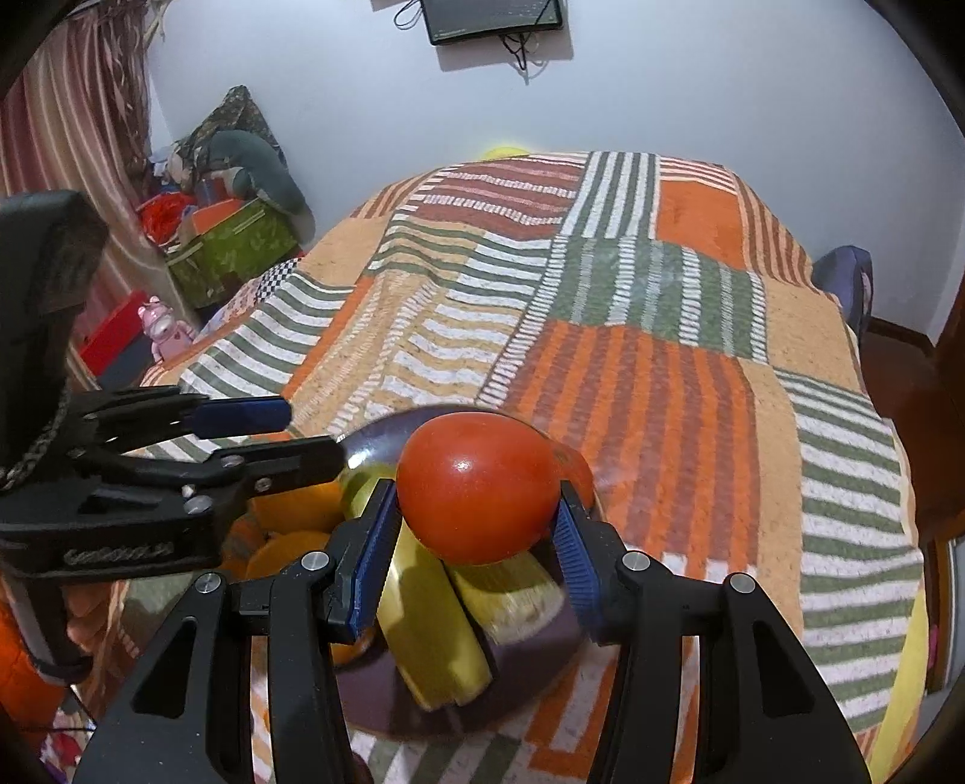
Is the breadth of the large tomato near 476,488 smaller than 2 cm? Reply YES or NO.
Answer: NO
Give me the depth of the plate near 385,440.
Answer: Its depth is about 23.2 cm.
